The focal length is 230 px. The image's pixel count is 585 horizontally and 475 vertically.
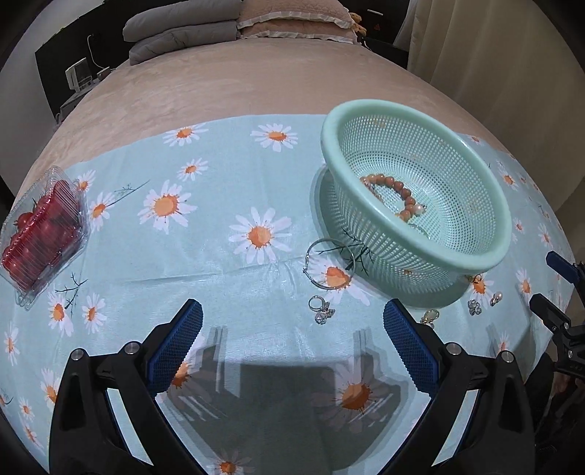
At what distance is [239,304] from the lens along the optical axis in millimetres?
163

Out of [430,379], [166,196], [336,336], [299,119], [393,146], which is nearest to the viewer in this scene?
[430,379]

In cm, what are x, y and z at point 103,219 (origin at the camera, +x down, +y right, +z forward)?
(-2.0, -21.5, 19.0)

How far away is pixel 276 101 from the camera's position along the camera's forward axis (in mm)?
328

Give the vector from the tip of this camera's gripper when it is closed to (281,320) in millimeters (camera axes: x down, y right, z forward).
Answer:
(27, -8, 29)

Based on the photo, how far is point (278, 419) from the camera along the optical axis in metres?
0.118

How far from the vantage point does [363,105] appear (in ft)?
0.658

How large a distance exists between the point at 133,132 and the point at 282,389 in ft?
1.359

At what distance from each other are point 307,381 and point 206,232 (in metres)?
0.148

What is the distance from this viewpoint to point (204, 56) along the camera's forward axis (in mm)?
560

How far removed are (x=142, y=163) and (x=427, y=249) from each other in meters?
0.319

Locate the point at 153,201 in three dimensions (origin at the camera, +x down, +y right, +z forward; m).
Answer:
(-0.038, -0.146, 0.203)

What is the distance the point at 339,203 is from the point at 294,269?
0.071m

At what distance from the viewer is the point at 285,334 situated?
0.505ft

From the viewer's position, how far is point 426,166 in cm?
25.1

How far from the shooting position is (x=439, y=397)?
43 millimetres

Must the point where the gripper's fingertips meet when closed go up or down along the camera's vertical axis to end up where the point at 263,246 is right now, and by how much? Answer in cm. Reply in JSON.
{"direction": "up", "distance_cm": 2.8}

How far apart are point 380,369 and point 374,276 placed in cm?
8.0

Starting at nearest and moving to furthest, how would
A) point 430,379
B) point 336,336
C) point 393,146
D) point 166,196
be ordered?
point 430,379 → point 336,336 → point 166,196 → point 393,146

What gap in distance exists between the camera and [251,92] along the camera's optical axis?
347 millimetres

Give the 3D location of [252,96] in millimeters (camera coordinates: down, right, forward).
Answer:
(-247, -68, 336)

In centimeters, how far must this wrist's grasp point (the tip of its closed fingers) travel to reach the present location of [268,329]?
4.4

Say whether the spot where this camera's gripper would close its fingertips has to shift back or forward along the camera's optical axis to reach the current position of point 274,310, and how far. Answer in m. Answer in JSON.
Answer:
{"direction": "forward", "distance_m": 0.033}

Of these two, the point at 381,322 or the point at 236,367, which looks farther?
the point at 381,322

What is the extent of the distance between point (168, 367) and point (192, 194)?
0.590 feet

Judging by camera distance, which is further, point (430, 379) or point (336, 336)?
point (336, 336)

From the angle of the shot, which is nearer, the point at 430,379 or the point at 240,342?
the point at 430,379
